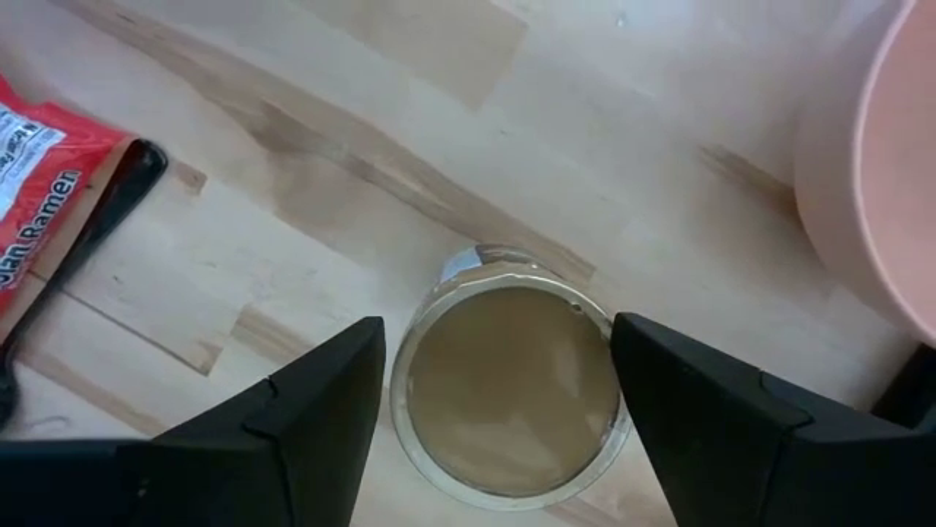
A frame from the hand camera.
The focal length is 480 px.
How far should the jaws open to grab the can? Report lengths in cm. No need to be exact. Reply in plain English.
The can: about 6 centimeters.
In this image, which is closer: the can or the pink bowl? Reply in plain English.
The can is closest.
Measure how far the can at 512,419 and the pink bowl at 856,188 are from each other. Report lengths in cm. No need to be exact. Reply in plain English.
Looks like 12 centimeters.
